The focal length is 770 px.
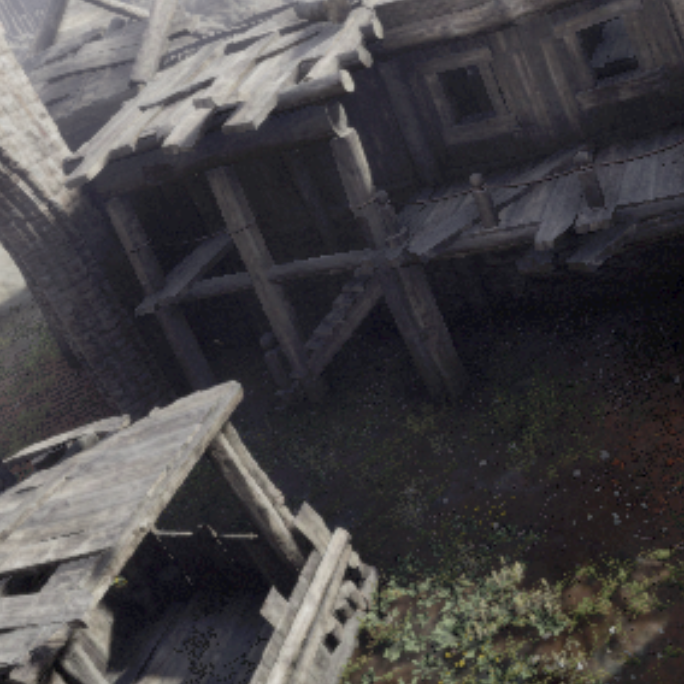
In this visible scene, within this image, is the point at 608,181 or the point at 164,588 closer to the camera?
the point at 608,181

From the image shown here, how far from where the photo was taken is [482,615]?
8784 millimetres

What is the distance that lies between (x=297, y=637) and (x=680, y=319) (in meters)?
7.35

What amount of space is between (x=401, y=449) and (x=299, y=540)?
304cm

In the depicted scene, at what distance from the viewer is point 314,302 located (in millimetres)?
15647

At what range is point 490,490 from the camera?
10.5m

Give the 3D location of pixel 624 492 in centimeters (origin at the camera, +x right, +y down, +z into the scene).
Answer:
(360, 187, 959)

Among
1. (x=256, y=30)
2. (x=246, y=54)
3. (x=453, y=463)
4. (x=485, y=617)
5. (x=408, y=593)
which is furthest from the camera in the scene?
(x=256, y=30)

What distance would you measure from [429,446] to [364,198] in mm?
3825

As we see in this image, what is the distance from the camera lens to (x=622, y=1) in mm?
10059

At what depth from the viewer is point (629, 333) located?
12023mm

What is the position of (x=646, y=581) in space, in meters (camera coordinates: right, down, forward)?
(3.33, 2.56, 8.33)

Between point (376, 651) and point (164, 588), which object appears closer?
point (376, 651)

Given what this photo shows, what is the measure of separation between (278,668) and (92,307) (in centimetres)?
797

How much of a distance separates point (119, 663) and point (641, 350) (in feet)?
27.3

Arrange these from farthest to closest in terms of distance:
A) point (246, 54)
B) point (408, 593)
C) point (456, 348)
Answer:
1. point (456, 348)
2. point (246, 54)
3. point (408, 593)

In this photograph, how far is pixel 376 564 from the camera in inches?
402

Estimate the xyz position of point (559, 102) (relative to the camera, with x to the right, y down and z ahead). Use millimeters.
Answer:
(3433, -3772, 11367)

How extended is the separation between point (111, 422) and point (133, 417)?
5.85 metres

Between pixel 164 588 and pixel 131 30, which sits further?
pixel 131 30

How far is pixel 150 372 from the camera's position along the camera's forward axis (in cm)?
1524

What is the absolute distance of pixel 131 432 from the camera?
9009 mm

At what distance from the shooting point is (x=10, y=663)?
637 centimetres
